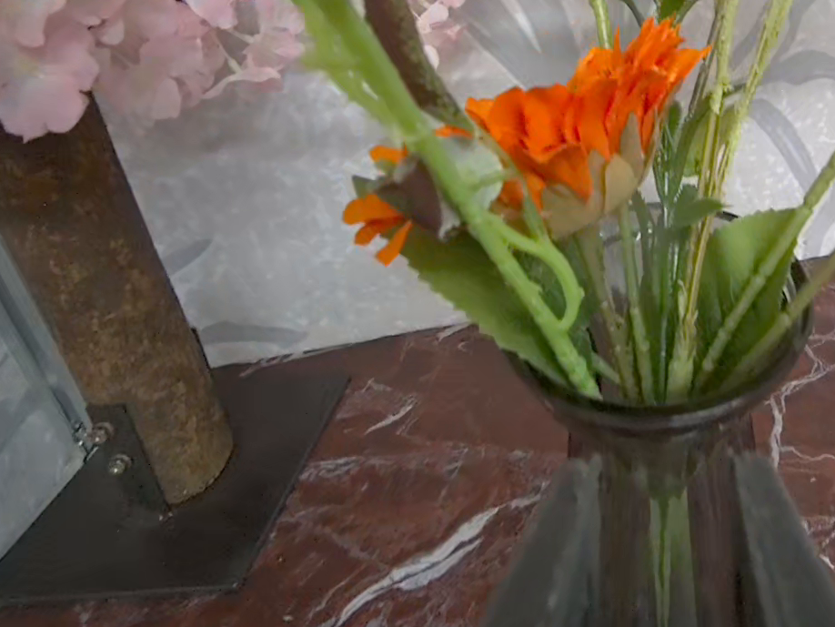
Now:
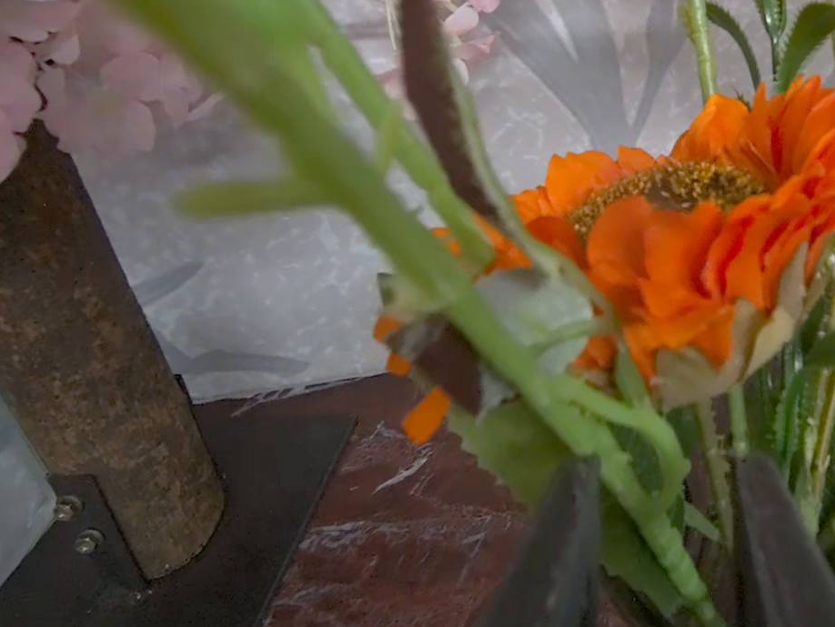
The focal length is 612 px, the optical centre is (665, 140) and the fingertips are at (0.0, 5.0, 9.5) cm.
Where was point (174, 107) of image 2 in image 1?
[193, 86]
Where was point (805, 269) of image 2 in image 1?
[641, 135]
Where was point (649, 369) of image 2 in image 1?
[539, 205]
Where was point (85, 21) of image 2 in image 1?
[128, 11]
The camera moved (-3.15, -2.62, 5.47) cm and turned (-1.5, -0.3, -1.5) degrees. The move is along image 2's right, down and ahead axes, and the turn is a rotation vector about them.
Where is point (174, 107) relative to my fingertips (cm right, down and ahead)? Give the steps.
In image 1: (193, 86)
Lens distortion: small
Corrected for the turn = (193, 86) rotated by (1.5, 0.3, 1.5) degrees = (199, 58)
Shift in y = 58 - 107 = -49 px
Pixels from centre = 58 - 140 = -82 px
Depth = (focal length * move down - pixels from centre * move ahead) / shift = (612 * (-2.62) - (-82) * 5.47) / (-49) = (-1603.44 - (-448.54)) / (-49) = -1154.9 / (-49) = 23.6 cm
Right of the camera = (x - centre x) * depth / focal length = (174 - 665) * 23.6 / 612 = -18.9 cm
Down from the camera = (y - centre y) * depth / focal length = (107 - 140) * 23.6 / 612 = -1.3 cm
Offset = (right, down, depth) - fingertips = (-18.9, -1.3, 23.6) - (0.0, 5.0, 9.5) = (-18.9, -6.3, 14.1) cm
Between the fingers? no
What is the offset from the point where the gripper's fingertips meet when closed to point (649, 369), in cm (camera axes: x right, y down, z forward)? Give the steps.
In image 1: (539, 205)
Lens distortion: small
Corrected for the turn = (539, 205) rotated by (1.5, 0.3, 1.5) degrees = (541, 186)
Shift in y = 186 - 369 = -183 px
Pixels from centre = 186 - 140 = 46 px
Depth = (focal length * move down - pixels from centre * move ahead) / shift = (612 * (-2.62) - 46 * 5.47) / (-183) = (-1603.44 - 251.62) / (-183) = -1855.06 / (-183) = 10.1 cm
Right of the camera ≈ -0.3 cm
Down from the camera ≈ 3.5 cm
Offset = (right, down, depth) - fingertips = (-0.3, 3.5, 10.1) - (0.0, 5.0, 9.5) = (-0.3, -1.5, 0.6) cm
Between the fingers? maybe
